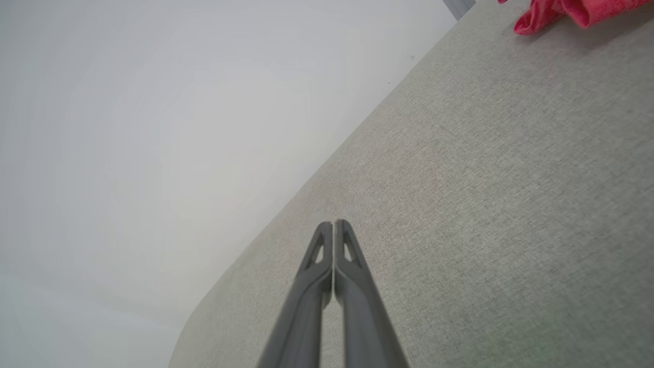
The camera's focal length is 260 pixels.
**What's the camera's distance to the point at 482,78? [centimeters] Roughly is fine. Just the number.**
23

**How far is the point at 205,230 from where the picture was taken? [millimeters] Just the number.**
720

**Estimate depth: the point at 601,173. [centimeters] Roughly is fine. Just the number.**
12

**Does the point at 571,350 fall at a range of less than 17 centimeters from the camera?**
yes

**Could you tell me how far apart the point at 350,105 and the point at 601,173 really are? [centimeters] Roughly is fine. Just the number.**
50

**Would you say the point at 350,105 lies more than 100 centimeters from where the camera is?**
no

